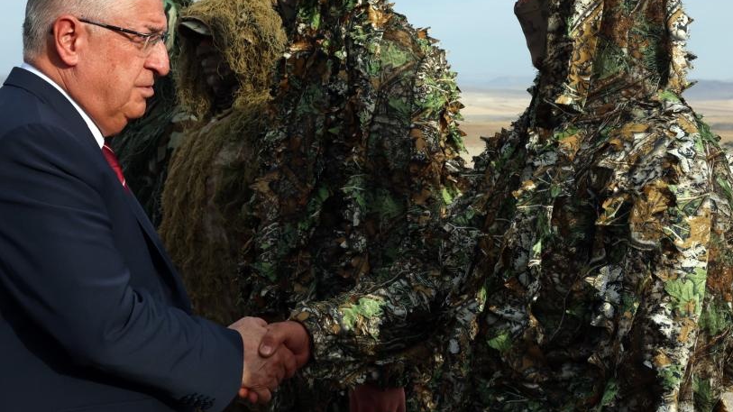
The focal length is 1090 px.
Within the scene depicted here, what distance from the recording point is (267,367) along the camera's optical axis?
2.91 m

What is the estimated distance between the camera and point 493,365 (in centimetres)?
246

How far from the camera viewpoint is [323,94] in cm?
370

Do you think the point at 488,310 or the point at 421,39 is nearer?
the point at 488,310

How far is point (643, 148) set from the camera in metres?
2.25

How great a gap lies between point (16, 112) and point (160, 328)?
0.55 metres

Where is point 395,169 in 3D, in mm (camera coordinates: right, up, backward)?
(91, 114, -3456)

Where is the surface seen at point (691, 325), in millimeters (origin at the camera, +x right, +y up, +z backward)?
(632, -234, -2164)

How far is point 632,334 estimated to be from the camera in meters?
2.21

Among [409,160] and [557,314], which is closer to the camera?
[557,314]

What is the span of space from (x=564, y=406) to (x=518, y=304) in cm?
24

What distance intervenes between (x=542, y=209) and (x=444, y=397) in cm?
54

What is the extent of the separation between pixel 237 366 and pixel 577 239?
33.2 inches

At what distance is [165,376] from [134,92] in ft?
2.19

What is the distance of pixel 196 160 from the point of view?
14.4 ft

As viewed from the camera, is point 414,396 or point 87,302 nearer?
point 87,302

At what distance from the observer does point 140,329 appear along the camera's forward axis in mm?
2263

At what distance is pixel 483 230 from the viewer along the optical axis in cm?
262

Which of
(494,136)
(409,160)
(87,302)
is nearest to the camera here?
(87,302)

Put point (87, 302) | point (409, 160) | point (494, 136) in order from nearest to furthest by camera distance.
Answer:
point (87, 302) < point (494, 136) < point (409, 160)

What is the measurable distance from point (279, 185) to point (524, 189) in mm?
1485

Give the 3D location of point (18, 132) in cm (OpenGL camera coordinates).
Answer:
(-72, 15, -220)

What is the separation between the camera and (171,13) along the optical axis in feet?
19.6
